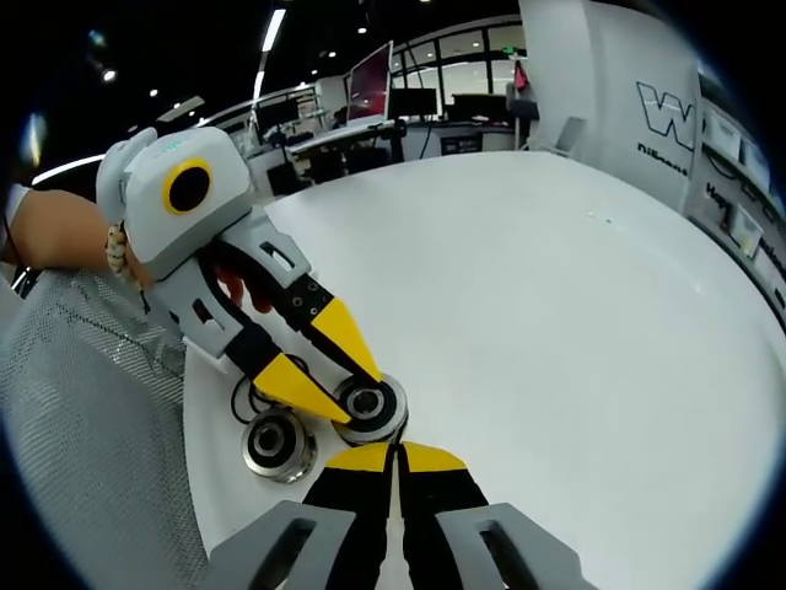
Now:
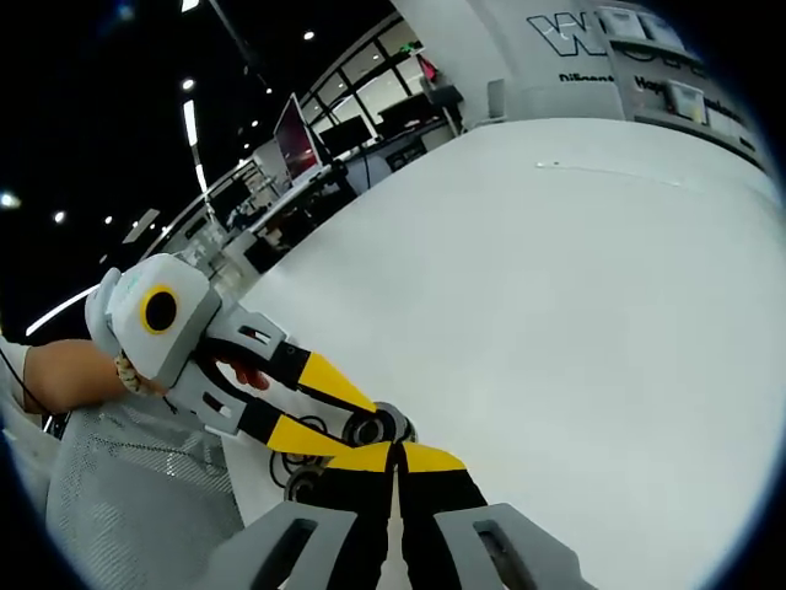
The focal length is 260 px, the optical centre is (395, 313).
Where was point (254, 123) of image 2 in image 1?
[332, 54]
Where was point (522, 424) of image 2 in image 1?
[509, 442]
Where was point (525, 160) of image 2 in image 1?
[579, 203]
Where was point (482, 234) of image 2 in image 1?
[521, 250]
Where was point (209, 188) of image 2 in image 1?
[261, 97]
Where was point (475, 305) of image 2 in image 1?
[498, 314]
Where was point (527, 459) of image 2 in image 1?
[503, 476]
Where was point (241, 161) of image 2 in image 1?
[302, 84]
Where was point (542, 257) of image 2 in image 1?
[570, 298]
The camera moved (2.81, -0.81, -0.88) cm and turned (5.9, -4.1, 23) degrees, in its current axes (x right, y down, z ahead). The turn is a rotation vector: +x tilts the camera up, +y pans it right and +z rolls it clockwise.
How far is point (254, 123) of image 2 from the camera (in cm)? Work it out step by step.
Match in image 1: (332, 54)
Lens distortion: too large to triangulate
Estimated depth ~ 279.1 cm
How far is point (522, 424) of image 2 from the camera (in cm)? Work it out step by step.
Match in image 1: (509, 442)
Lens distortion: too large to triangulate
Estimated depth ~ 11.7 cm
